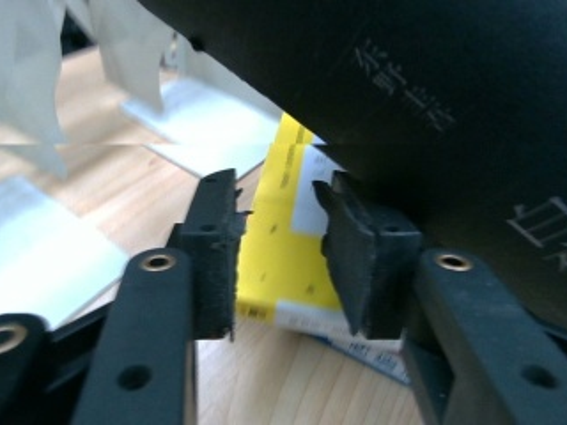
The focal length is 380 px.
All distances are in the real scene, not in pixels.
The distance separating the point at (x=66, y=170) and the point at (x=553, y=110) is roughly 295 millimeters.
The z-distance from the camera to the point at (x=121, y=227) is 248 millimeters.
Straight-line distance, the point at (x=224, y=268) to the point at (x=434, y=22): 67 millimeters.
